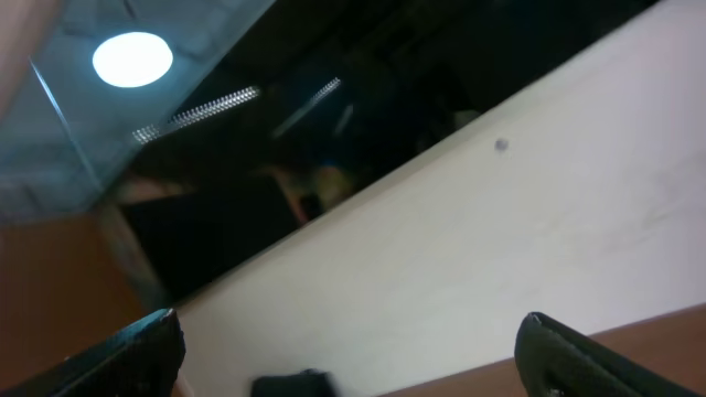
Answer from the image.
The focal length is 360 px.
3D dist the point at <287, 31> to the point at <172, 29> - 0.65 meters
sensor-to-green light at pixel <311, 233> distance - not in frame
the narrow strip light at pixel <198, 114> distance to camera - 1.69 meters
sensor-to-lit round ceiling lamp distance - 1.12 meters
